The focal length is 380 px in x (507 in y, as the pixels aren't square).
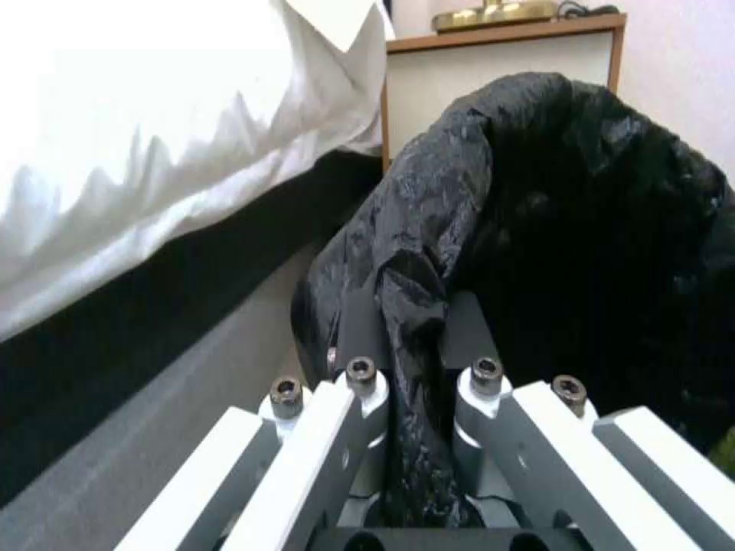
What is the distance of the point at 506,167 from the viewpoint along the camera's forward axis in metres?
0.152

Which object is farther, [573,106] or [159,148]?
[159,148]

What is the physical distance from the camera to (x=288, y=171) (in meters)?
0.515

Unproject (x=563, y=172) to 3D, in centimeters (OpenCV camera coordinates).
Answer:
(8.6, -3.6, 16.6)

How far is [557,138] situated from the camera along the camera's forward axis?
0.518 ft

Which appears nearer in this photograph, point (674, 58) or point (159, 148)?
point (159, 148)

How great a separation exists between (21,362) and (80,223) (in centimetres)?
9.5

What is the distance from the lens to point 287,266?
68.0cm

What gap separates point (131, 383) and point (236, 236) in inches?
7.00

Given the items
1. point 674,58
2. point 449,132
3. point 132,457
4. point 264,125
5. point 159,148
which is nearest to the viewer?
point 449,132

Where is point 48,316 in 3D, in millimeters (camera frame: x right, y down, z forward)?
(-241, 21, 280)

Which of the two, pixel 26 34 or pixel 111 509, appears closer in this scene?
pixel 26 34

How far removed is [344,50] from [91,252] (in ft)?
0.999

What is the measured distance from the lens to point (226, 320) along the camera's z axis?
0.515 m

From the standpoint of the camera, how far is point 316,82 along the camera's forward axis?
524 millimetres

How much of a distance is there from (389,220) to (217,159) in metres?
0.318

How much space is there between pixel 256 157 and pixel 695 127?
0.908 metres

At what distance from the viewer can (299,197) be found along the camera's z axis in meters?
0.615

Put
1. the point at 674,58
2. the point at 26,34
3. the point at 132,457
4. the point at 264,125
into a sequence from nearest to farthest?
1. the point at 26,34
2. the point at 132,457
3. the point at 264,125
4. the point at 674,58

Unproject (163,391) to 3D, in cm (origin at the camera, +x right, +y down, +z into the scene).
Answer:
(-23.0, 9.3, 41.8)

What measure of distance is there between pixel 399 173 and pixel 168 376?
39.4 centimetres

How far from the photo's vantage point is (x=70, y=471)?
33.3cm

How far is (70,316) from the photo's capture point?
0.310 meters
